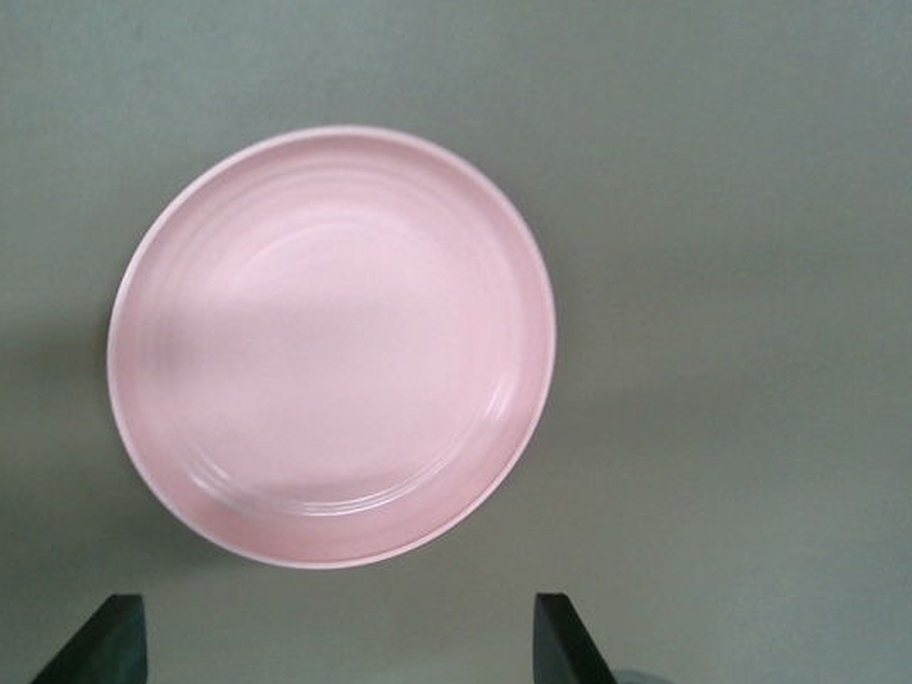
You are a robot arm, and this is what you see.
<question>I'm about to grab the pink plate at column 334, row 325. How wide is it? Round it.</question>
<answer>~20 cm.</answer>
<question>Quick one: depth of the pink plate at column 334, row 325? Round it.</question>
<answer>~30 cm.</answer>
